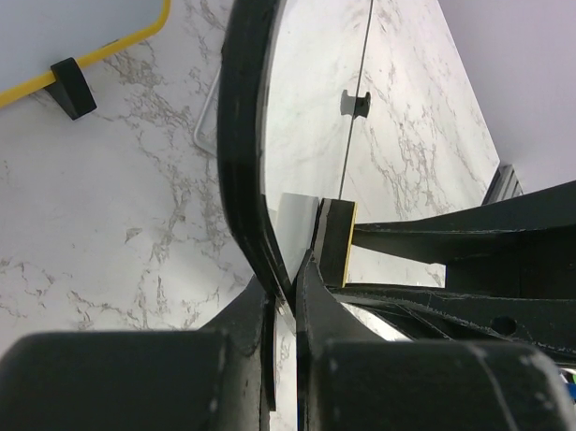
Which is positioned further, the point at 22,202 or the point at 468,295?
the point at 22,202

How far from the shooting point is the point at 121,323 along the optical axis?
0.228 m

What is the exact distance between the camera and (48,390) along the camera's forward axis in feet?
0.101

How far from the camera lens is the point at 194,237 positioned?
0.272m

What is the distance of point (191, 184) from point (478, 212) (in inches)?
7.73

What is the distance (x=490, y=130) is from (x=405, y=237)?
805mm

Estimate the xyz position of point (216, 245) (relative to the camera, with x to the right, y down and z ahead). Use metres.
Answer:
(-0.055, 0.023, 0.284)

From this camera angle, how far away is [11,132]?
0.680 feet

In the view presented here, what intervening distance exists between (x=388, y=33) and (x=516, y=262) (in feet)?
1.553

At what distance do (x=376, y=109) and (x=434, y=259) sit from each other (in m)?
0.324

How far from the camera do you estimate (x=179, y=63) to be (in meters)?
0.290

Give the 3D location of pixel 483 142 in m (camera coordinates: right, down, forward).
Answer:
(0.404, -0.151, 0.751)

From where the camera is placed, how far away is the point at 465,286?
0.643ft

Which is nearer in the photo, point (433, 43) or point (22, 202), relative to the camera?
point (22, 202)

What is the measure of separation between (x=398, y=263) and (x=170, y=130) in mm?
312

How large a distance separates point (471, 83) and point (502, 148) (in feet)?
0.555

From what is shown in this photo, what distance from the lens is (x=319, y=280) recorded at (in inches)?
4.52

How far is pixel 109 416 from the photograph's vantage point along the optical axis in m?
0.029

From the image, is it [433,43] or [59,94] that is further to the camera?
[433,43]

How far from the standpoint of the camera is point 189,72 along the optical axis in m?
0.296

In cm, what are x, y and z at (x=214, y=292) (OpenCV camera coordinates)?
(-5.5, 5.8, 27.6)

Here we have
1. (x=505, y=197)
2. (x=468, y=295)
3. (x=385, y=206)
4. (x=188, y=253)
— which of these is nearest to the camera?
(x=468, y=295)

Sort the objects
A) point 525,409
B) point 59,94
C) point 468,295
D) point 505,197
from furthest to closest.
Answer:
point 505,197
point 59,94
point 468,295
point 525,409
